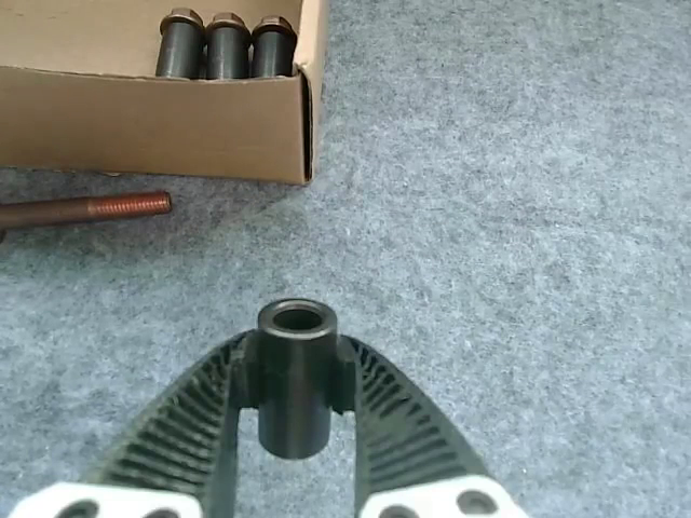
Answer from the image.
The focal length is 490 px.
### Please determine how far apart point column 443, row 291 and point column 553, row 202 are.
[A] 11.5 inches
[B] 6.9 inches
[C] 2.5 inches
[D] 4.1 inches
C

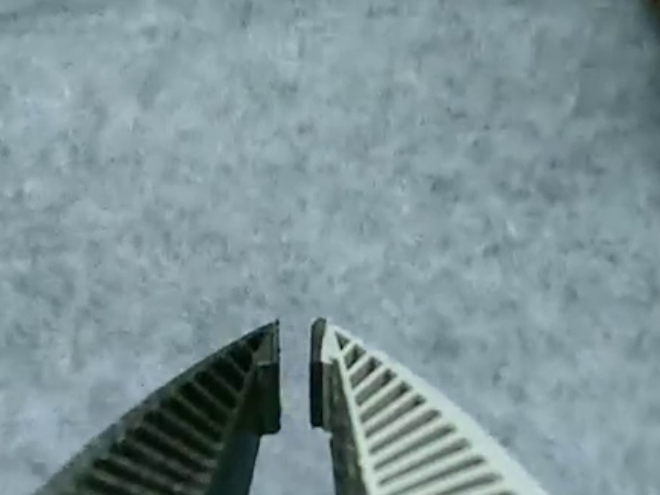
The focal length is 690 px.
### Please determine how far apart point column 413, row 242 and point column 147, row 103 are.
[A] 1.3 inches
[B] 2.7 inches
B

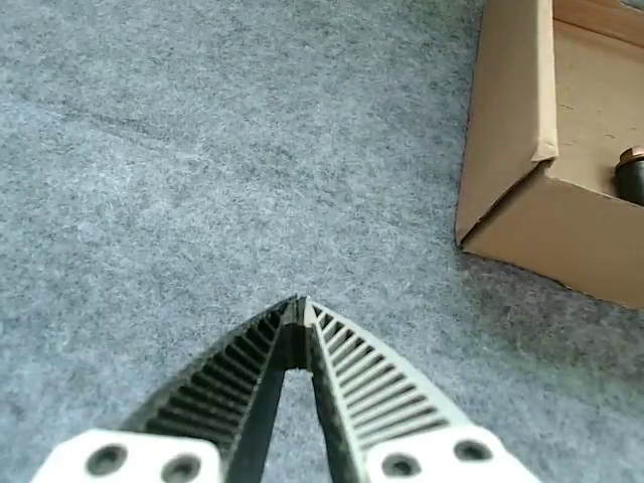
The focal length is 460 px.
### Please determine how far apart point column 444, row 203 and point column 332, row 368 are.
[A] 4.7 inches
[B] 22.7 inches
[C] 2.2 inches
[D] 10.4 inches
A

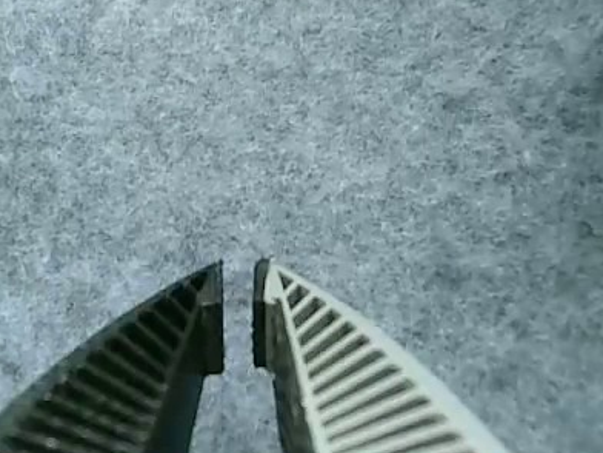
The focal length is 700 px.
### Please determine how far apart point column 22, row 251 and point column 133, row 256 are. Measure in inches.
0.9 inches

